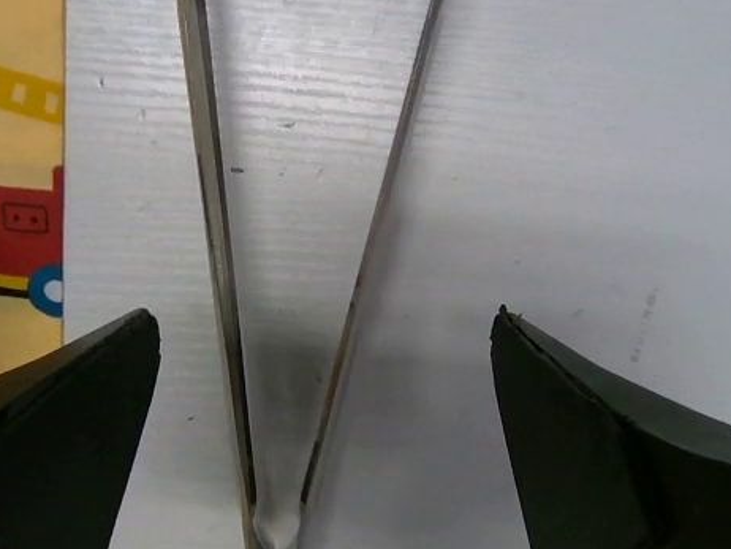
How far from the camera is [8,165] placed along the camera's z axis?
19.8cm

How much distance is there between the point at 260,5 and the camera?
19.0cm

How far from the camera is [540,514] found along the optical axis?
11.6 centimetres

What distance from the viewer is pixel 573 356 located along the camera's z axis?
116 mm

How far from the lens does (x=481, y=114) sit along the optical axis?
0.644ft

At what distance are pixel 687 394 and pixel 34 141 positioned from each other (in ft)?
0.767

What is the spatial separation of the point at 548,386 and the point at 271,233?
4.60 inches

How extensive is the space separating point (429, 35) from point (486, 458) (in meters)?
0.142

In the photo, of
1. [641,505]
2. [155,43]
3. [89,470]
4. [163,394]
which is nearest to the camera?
[641,505]

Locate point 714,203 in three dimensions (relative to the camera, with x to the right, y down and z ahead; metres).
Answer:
(0.113, -0.023, 0.201)

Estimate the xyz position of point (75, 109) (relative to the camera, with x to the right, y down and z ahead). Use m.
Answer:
(-0.094, -0.053, 0.195)

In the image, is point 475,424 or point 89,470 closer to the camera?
point 89,470

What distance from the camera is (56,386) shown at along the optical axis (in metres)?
0.098

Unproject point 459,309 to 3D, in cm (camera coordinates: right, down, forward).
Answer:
(3.1, 1.1, 20.8)

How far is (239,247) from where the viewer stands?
204 millimetres

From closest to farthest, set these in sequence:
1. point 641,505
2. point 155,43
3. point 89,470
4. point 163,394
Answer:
point 641,505, point 89,470, point 155,43, point 163,394

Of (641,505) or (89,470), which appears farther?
(89,470)

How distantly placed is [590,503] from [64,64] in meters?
0.192

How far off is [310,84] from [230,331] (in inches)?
3.37

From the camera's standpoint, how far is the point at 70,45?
19.1cm

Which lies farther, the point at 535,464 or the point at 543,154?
the point at 543,154

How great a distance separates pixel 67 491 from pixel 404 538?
0.484 ft

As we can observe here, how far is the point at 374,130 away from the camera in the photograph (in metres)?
0.197
